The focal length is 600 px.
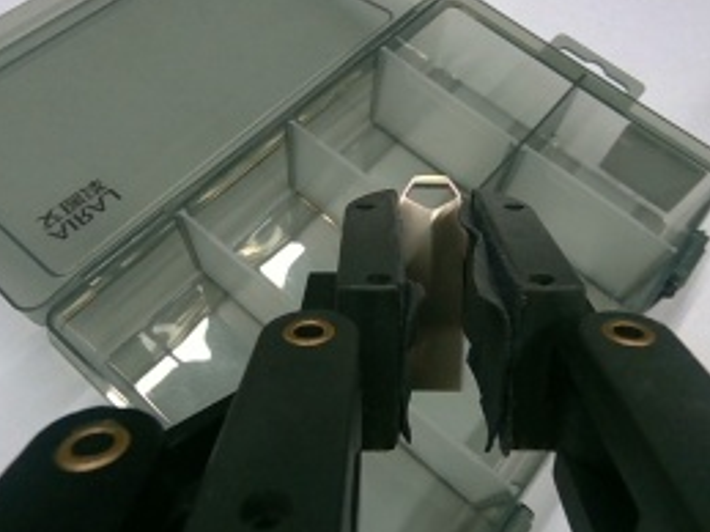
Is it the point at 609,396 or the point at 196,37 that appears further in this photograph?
the point at 196,37

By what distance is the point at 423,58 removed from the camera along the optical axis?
25.9cm

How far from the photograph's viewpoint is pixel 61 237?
0.21 m

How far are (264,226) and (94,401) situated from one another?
0.08 metres

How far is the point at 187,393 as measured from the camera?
200 millimetres

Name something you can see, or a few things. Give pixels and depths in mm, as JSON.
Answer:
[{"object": "small silver metal USB stick", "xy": [434, 272], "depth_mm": 95}]

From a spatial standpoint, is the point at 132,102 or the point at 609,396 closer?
the point at 609,396

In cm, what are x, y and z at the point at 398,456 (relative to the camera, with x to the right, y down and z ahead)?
(1.5, 6.2, 19.4)

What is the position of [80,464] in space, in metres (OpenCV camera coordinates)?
(-0.027, 0.019, 0.060)

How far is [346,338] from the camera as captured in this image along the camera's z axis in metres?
0.07

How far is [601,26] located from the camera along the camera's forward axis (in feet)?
0.97

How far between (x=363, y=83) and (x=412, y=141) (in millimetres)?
32

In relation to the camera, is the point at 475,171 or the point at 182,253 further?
the point at 475,171

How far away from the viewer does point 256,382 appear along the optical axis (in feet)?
0.22

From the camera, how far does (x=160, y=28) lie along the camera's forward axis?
26.8 cm

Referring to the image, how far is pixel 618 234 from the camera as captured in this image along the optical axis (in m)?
0.20

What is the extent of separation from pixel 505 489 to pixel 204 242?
115 mm

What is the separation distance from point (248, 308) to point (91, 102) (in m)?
0.11
